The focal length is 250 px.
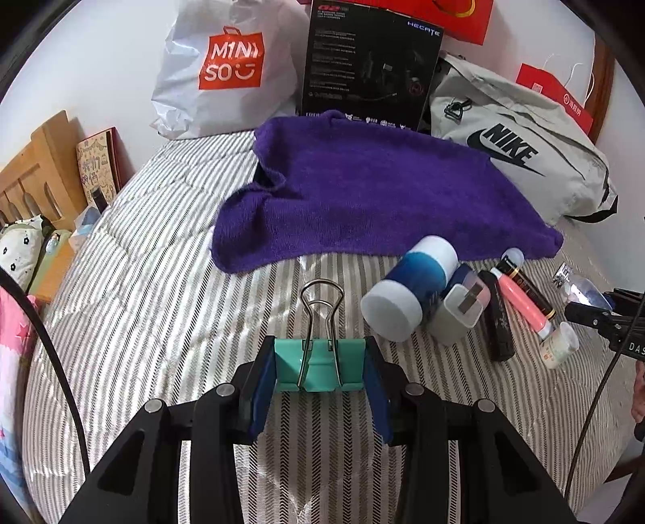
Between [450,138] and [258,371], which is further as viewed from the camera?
[450,138]

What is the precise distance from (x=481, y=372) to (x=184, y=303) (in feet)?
0.68

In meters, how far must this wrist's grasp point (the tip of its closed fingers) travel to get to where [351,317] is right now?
0.03

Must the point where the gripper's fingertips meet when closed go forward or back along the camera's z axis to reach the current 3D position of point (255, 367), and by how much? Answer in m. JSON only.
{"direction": "back", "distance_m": 0.043}

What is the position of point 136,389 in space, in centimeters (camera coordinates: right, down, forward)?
(-11.1, 6.7, 10.9)

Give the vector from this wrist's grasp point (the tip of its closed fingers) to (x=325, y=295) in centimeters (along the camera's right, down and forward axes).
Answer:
(0.5, -2.4, 3.2)

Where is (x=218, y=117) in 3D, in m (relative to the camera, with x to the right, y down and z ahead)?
(-0.146, -0.236, 0.282)

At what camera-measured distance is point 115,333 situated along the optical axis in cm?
12.7

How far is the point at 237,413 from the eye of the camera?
2.63 inches

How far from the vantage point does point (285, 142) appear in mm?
267

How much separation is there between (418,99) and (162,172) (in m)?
0.41

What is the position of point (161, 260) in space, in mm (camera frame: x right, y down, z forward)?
(-126, -15, 169)

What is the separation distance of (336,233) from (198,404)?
5.52 inches

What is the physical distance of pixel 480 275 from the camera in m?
0.18

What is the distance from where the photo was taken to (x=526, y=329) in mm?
157

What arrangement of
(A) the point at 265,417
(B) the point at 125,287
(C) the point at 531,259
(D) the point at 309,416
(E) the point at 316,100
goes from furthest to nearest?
(E) the point at 316,100, (C) the point at 531,259, (B) the point at 125,287, (D) the point at 309,416, (A) the point at 265,417

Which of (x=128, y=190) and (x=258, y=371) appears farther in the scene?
(x=128, y=190)

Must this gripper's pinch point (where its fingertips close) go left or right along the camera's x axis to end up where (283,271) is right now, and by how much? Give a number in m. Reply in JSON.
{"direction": "left", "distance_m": 0.024}

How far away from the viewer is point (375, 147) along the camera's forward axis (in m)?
0.30

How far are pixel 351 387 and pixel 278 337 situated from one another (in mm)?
54

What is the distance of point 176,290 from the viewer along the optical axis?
15.3cm

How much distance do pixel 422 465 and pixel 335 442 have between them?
0.252 ft

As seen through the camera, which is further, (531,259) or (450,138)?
(450,138)

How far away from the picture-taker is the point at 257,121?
0.31 metres

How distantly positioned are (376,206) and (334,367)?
11.4 centimetres

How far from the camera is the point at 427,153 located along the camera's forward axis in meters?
0.31

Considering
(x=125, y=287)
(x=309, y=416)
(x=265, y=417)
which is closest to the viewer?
(x=265, y=417)
